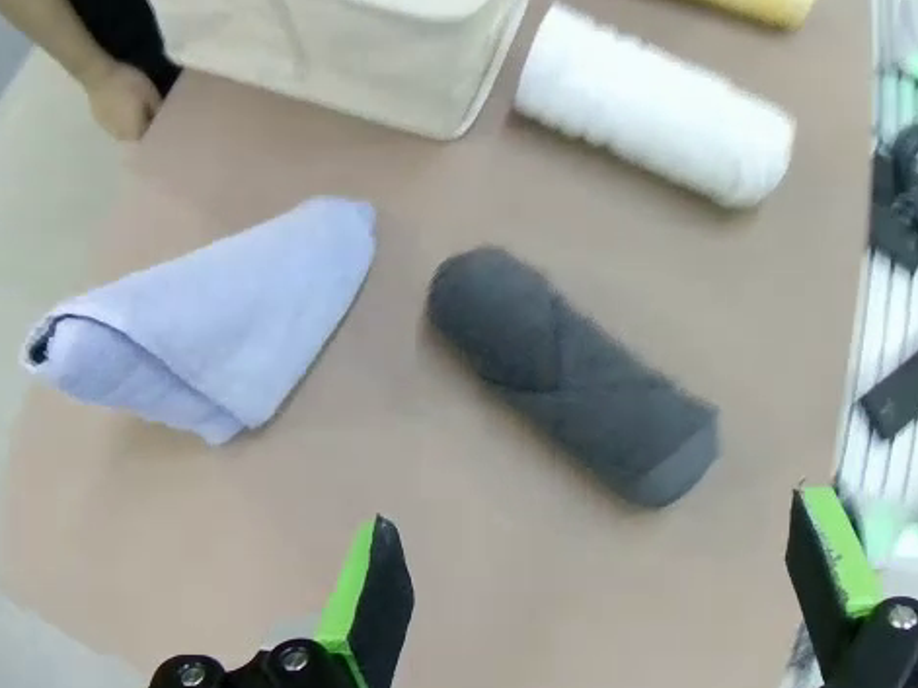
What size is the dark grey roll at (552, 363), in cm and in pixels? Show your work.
True size ≈ 20.8 cm
Opposite edges: (437, 274), (701, 477)
Size in the image = √((701 - 437)² + (477 - 274)²) = 333 px
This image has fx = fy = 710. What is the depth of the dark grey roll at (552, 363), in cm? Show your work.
Depth = focal length · true size / size in the image = 710 · 20.8 / 333 = 44.3 cm
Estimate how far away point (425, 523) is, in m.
0.455
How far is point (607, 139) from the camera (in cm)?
51.3
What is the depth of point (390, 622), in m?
0.126
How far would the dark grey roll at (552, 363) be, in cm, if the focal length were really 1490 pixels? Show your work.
Depth = focal length · true size / size in the image = 1490 · 20.8 / 333 = 93.1 cm
